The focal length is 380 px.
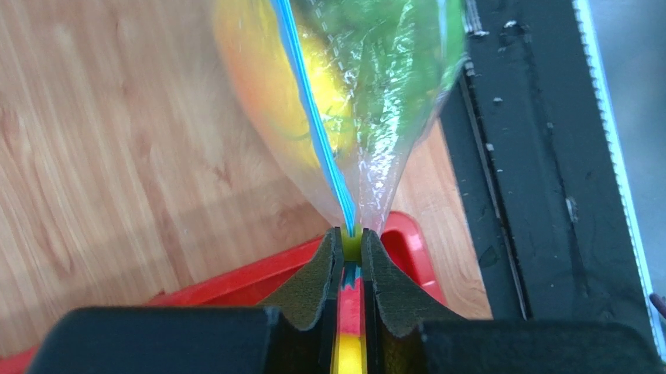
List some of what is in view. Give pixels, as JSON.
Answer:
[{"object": "zipper", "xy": [314, 127]}]

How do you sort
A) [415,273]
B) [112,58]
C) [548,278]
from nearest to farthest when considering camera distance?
[415,273], [112,58], [548,278]

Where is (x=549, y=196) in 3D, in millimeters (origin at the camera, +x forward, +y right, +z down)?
(357, 210, 9)

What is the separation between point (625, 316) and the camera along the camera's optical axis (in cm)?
36.6

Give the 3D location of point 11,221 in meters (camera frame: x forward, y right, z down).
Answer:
(0.341, -0.277, 0.030)

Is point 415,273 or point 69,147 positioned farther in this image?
point 69,147

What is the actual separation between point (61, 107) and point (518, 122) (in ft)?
1.346

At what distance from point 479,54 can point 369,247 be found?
11.66 inches

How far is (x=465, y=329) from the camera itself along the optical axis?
0.033 m

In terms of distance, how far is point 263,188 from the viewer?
1.143 ft

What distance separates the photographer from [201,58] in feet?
1.118

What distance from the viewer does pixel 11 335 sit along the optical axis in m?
0.346

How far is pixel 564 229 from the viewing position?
1.177 ft

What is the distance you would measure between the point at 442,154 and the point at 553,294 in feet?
0.597

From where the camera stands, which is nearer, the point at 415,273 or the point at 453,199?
the point at 415,273

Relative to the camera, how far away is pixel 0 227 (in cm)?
34.1

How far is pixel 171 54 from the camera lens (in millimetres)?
339

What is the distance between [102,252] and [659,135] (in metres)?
0.541
